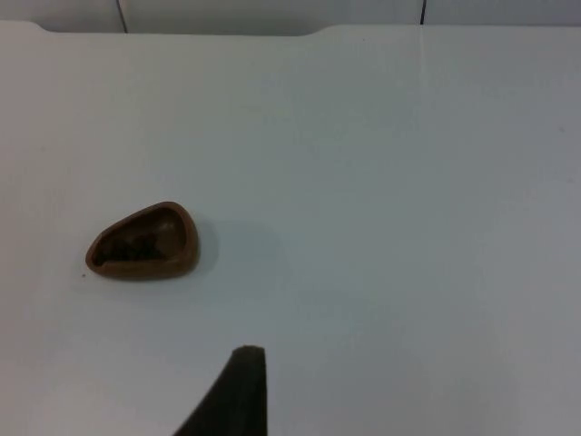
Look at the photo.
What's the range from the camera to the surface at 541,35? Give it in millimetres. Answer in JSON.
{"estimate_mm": 696}
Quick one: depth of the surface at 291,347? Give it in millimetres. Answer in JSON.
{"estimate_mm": 430}
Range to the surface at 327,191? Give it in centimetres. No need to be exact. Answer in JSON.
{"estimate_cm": 54}
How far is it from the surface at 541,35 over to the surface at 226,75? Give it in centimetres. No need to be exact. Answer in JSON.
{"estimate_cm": 39}
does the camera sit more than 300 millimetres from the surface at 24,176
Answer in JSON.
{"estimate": true}
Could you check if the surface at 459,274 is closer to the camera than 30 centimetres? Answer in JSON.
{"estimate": false}
